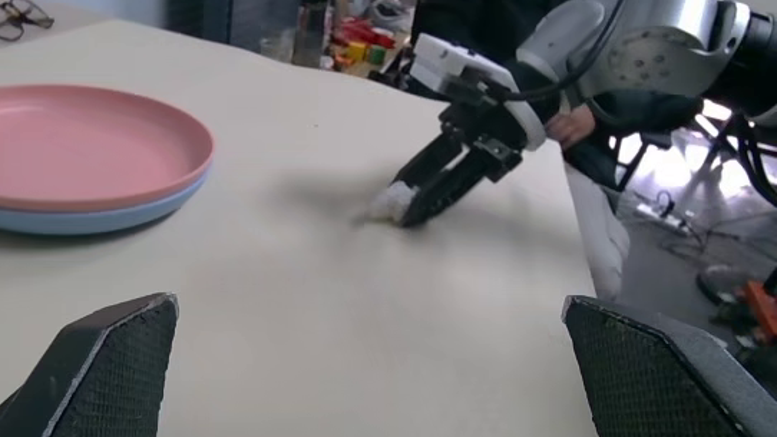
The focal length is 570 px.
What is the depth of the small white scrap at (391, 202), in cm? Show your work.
Physical span ≈ 3.1 cm
Endpoints: (382, 221), (401, 182)
Span in pixels = sqrt((401 - 382)^2 + (221 - 182)^2) = 43 px
Distance = focal length * physical span / span in pixels = 570 * 3.1 / 43 = 41.1 cm
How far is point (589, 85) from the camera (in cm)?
37.2
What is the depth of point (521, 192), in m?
0.490
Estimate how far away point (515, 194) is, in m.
0.485
